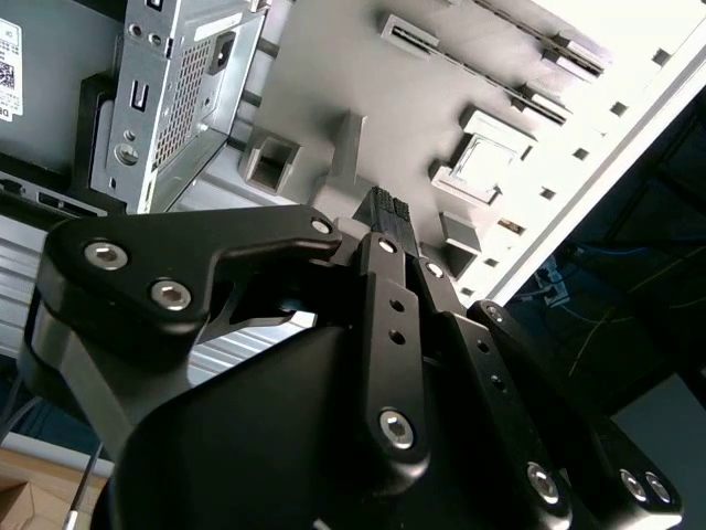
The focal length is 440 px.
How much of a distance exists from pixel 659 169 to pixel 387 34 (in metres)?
1.197

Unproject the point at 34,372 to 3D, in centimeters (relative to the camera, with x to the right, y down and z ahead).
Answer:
(-6.1, 2.1, 8.4)

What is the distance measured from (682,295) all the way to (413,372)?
172.1cm

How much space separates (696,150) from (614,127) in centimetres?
107.7

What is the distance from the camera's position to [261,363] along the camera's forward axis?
7.4 cm

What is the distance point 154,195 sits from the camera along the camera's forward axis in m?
0.236

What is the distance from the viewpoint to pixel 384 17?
0.294 meters

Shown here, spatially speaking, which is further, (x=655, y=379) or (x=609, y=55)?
(x=655, y=379)

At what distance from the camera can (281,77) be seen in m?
0.321

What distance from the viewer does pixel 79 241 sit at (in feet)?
0.243

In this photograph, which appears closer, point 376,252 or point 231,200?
point 376,252

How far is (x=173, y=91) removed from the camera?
0.176m

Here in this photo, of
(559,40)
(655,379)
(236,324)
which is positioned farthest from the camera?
(655,379)

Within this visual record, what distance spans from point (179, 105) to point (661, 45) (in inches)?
12.83

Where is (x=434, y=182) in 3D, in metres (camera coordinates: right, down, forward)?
(0.066, -0.064, 0.348)

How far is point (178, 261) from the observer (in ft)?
0.266

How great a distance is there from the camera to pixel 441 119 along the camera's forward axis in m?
0.331

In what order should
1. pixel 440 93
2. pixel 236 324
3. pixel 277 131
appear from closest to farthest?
1. pixel 236 324
2. pixel 440 93
3. pixel 277 131

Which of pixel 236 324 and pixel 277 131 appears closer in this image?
pixel 236 324

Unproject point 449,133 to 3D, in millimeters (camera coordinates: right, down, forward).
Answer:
(76, -100, 337)

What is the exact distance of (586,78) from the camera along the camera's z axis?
288mm

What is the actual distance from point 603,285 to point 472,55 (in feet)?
4.360

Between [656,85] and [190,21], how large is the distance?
32.6cm
